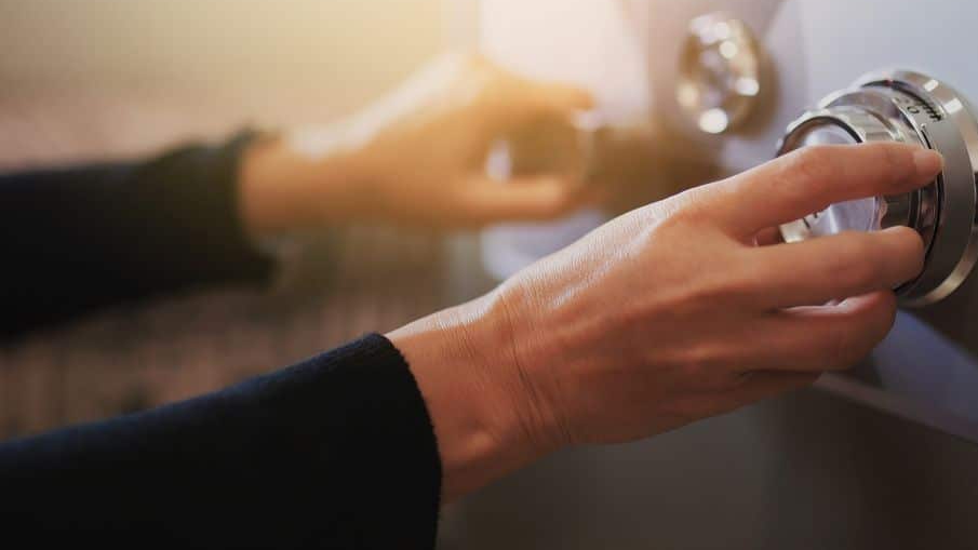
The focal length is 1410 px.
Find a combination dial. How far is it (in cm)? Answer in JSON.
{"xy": [916, 210], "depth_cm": 44.6}
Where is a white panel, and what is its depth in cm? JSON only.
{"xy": [814, 62], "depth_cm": 50.2}
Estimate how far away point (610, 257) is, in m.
0.467
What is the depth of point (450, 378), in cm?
50.0
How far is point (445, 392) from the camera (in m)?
0.500
